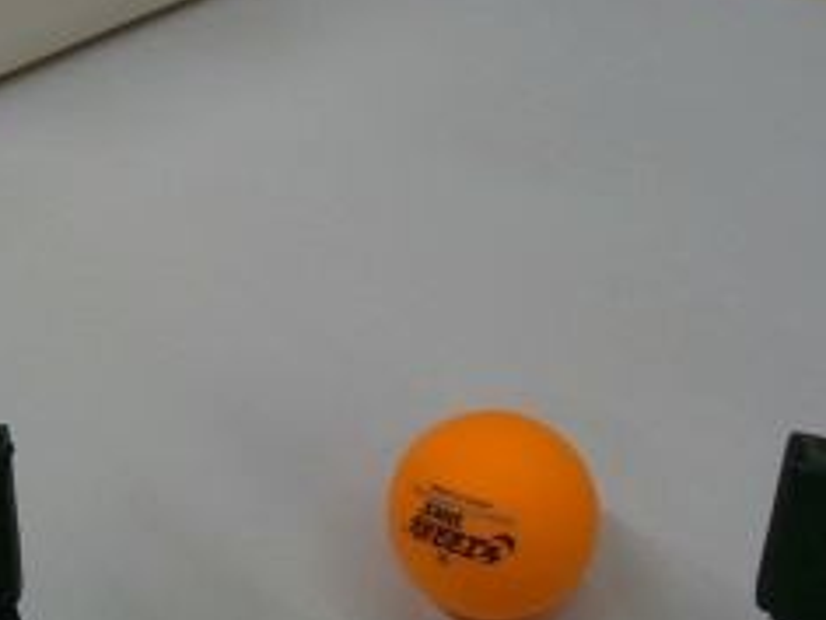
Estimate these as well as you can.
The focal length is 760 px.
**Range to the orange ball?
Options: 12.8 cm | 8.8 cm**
12.8 cm

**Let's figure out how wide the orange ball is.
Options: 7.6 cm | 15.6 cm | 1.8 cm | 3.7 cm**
3.7 cm

